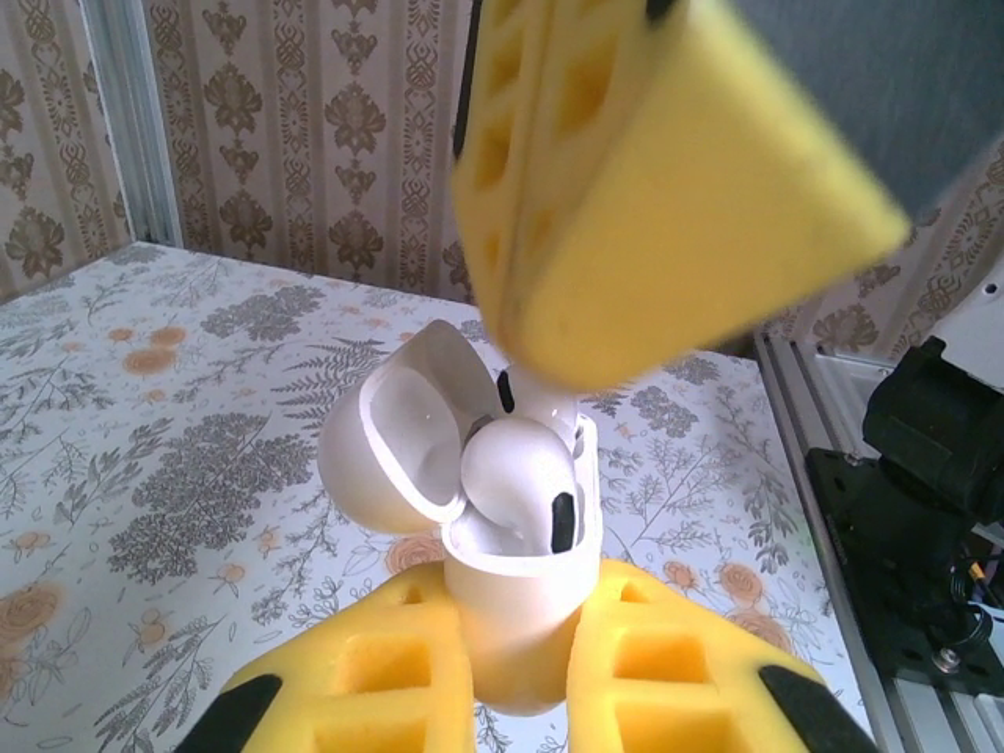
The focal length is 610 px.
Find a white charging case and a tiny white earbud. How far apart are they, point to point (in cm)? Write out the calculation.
White charging case: at (396, 432), depth ≈ 8.3 cm
Tiny white earbud: at (518, 469), depth ≈ 7.9 cm
Gap across the image ≈ 1.7 cm
Depth gap = 8.3 − 7.9 = 0.4 cm
Total distance = √(gap across the image² + depth gap²) = √(1.7² + 0.4²) = 1.7 cm
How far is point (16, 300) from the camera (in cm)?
56.0
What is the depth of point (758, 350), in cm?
65.4
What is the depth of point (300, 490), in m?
0.405
